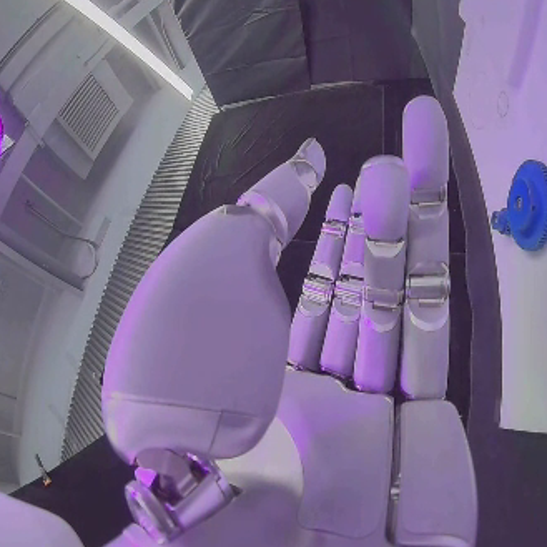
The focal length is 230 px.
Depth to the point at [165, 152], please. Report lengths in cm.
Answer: Around 148.3 cm.
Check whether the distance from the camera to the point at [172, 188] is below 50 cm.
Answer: No.
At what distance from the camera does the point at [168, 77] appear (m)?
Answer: Around 1.276 m.
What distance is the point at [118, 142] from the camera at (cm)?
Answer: Around 155.5 cm.
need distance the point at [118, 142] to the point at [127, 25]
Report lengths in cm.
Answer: Around 80.0 cm.
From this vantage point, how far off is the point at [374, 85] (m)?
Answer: Around 0.870 m.
